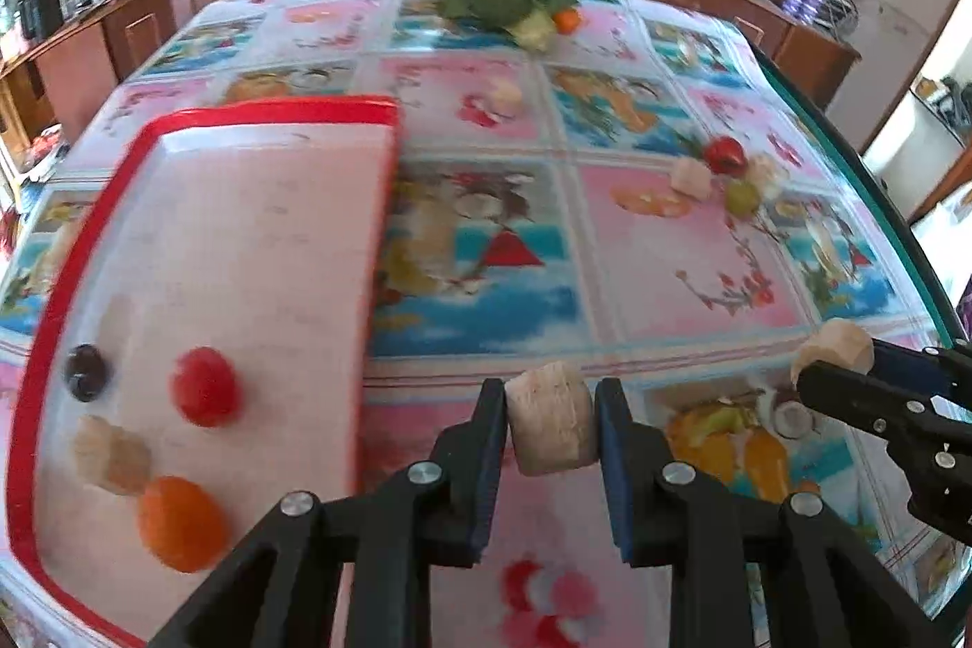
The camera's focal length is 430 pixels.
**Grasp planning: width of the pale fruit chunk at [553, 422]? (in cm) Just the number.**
2.1

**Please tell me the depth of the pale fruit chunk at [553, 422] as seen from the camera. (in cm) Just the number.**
10.1

